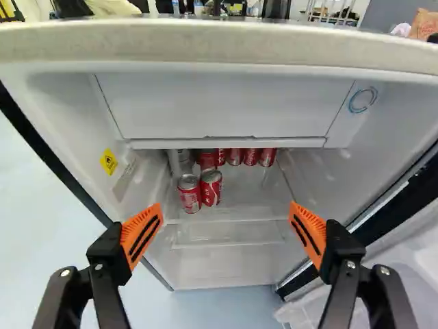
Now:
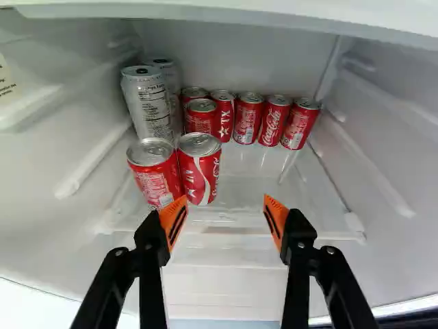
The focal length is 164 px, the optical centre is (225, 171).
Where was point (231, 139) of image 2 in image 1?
[226, 162]
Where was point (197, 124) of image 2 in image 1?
[206, 159]
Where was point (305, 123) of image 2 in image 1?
[270, 152]
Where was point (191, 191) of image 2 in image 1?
[207, 199]
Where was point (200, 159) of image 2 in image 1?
[212, 183]
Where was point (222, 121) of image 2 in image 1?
[220, 154]
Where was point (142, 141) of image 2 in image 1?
[182, 177]
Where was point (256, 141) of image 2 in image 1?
[242, 163]
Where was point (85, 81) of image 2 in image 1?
[154, 150]
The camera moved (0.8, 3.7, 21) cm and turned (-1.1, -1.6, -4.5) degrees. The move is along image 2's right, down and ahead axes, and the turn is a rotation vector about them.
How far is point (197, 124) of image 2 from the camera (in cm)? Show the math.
Match in image 1: (206, 159)
Lens distortion: small
Corrected for the turn = (206, 159) rotated by (1.1, 1.6, 4.5) degrees = (212, 155)
Parallax in y = 155 - 124 = 31 px
Pixels from centre = 155 - 171 = -16 px
Depth = (focal length * move down - pixels from centre * move ahead) / parallax = (164 * 3.7 - (-16) * 21) / 31 = (606.8 - (-336)) / 31 = 942.8 / 31 = 30.4 cm
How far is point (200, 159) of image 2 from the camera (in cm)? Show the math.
Match in image 1: (212, 183)
Lens distortion: small
Corrected for the turn = (212, 183) rotated by (1.1, 1.6, 4.5) degrees = (216, 179)
Parallax in y = 179 - 159 = 20 px
Pixels from centre = 179 - 171 = 8 px
Depth = (focal length * move down - pixels from centre * move ahead) / parallax = (164 * 3.7 - 8 * 21) / 20 = (606.8 - 168) / 20 = 438.8 / 20 = 21.9 cm
